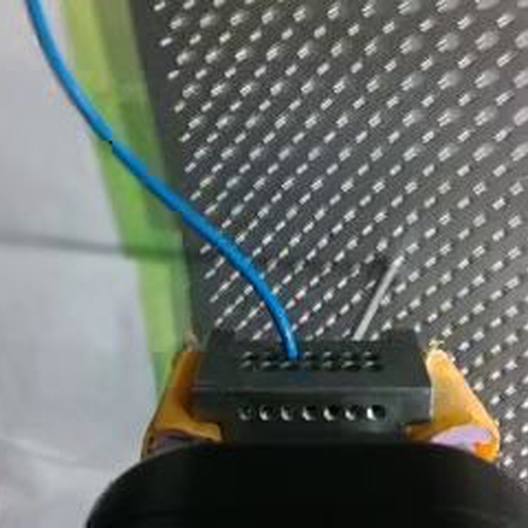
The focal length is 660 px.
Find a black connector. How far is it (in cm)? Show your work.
Location: (311, 375)
Opposite edges: (194, 386), (430, 386)
Size in the image = 430 - 194 = 236 px
Real size ~ 3.9 cm
Depth = focal length * real size / size in the image = 660 * 3.9 / 236 = 10.9 cm
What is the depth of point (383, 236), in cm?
42.1
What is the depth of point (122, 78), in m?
0.43
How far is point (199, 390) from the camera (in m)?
0.11
